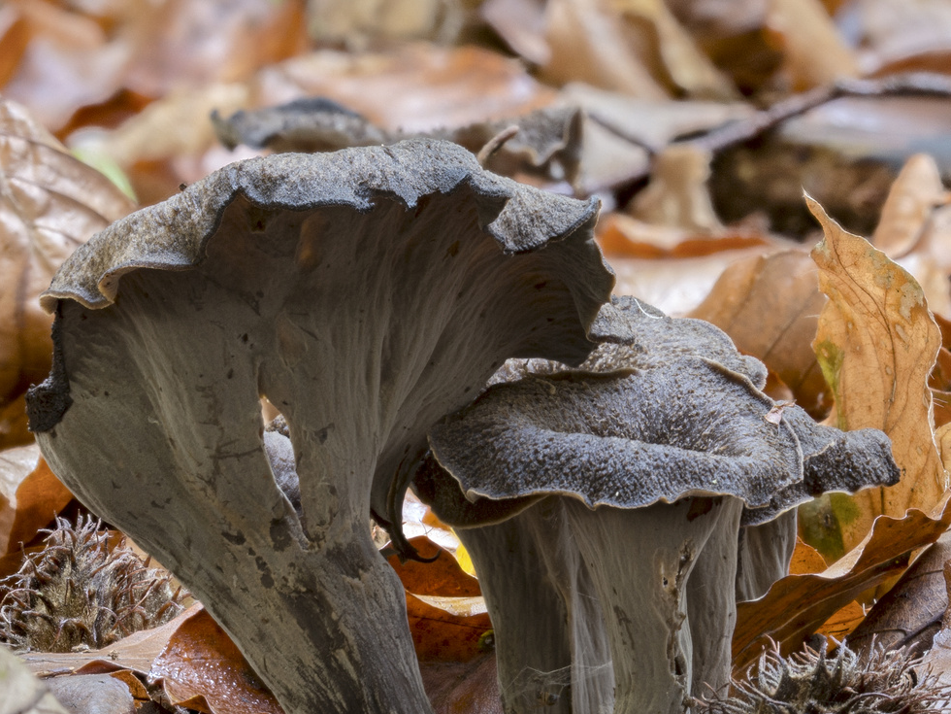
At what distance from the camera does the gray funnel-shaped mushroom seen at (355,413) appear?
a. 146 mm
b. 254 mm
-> a
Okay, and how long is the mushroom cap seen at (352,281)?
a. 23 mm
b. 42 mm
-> b
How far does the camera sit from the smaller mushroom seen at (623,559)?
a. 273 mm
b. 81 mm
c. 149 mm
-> c
